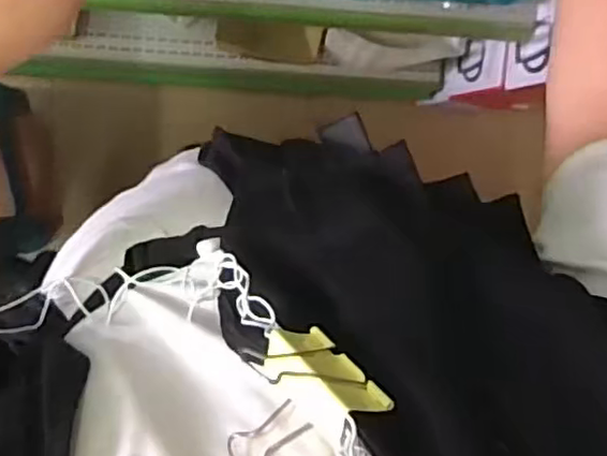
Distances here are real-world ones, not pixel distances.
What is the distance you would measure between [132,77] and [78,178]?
29.2cm

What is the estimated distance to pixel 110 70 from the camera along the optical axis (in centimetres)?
155.4

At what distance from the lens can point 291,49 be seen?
4.861ft

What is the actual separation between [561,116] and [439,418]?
0.934 ft

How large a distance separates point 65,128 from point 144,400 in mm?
1447

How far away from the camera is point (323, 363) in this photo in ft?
0.923

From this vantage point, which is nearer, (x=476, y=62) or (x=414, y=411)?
(x=414, y=411)

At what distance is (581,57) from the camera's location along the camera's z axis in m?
0.445

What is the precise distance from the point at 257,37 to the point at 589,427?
131.9cm

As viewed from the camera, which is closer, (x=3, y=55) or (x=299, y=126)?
(x=3, y=55)

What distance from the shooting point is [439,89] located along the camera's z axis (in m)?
1.658

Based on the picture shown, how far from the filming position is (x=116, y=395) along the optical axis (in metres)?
0.310

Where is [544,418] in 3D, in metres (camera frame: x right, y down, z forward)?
(0.082, 0.065, 0.242)

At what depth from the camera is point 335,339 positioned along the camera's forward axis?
28.9cm

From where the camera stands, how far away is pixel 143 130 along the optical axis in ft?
5.543

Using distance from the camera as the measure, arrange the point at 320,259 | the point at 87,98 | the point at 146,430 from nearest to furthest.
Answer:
the point at 146,430
the point at 320,259
the point at 87,98

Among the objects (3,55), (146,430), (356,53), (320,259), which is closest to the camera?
(146,430)

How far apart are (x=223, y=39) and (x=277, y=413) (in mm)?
1282

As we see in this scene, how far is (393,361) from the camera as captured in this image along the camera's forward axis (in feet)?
0.892

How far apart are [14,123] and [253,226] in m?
1.381

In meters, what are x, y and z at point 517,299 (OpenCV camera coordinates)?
(0.086, 0.029, 0.282)

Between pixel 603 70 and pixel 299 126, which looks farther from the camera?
pixel 299 126

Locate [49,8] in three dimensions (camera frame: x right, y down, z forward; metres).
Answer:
(-0.150, -0.130, 0.376)
